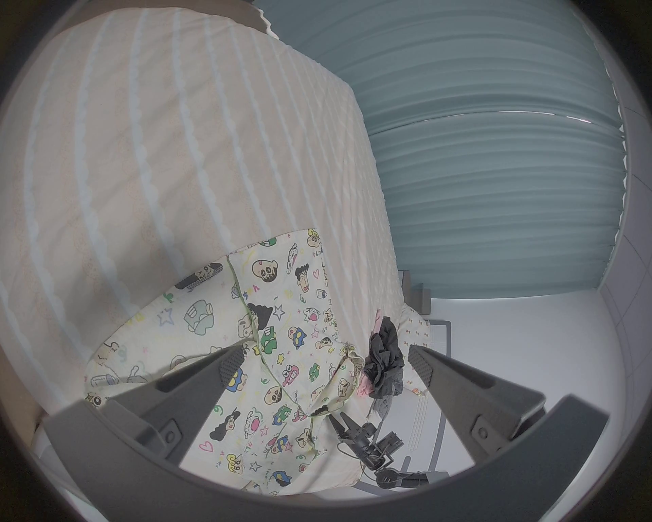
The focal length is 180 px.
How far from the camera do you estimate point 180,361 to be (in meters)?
0.16

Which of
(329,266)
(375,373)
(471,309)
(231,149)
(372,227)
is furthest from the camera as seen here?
(471,309)

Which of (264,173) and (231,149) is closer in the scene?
(231,149)

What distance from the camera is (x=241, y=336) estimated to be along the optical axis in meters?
0.25

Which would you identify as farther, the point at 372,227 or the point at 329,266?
the point at 372,227

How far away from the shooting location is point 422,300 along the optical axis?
1.64 meters

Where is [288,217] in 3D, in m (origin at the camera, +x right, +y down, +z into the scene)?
(-0.075, -0.088, 0.350)

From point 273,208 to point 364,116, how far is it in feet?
3.82

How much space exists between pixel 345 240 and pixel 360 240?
122 mm

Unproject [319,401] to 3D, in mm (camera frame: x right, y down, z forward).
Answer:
(-17, 357, 374)

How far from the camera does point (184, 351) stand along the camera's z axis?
166mm

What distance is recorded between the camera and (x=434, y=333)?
1.38 meters

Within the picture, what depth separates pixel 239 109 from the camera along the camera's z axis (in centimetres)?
24.0

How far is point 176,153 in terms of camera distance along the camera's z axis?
0.17 metres

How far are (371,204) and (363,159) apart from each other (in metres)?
0.23

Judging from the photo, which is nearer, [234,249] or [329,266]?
[234,249]

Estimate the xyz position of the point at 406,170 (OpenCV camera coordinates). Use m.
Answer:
(0.580, -0.646, 1.114)

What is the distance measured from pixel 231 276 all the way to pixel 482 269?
191.6 cm

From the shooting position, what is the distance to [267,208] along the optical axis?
305 millimetres

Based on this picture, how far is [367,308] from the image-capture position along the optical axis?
71.2 centimetres

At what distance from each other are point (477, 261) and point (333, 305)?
1.56 m

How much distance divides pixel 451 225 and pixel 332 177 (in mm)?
1198

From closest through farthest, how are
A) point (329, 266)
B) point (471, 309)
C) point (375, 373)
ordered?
point (329, 266) < point (375, 373) < point (471, 309)
